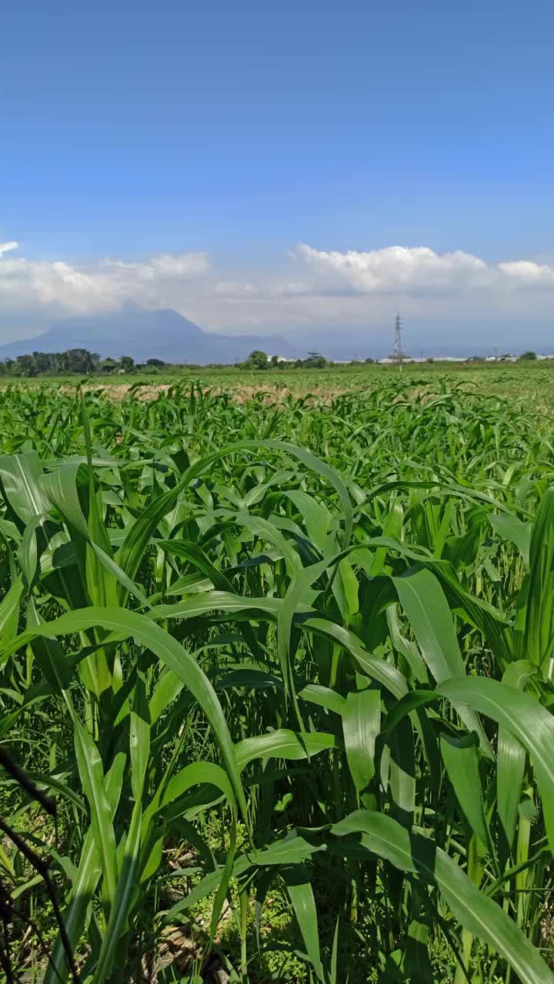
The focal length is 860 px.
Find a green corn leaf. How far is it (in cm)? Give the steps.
Pixel: (361, 734)
Edges: (362, 798), (363, 689)
Span in the image = sqrt((363 - 362)^2 + (798 - 689)^2) = 109 px
Physical span: about 18.0 cm
Depth = focal length * physical span / span in the image = 860 * 18.0 / 109 = 142.0 cm
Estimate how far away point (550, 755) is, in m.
1.154
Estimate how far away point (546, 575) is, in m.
1.465
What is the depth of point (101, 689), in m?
1.687
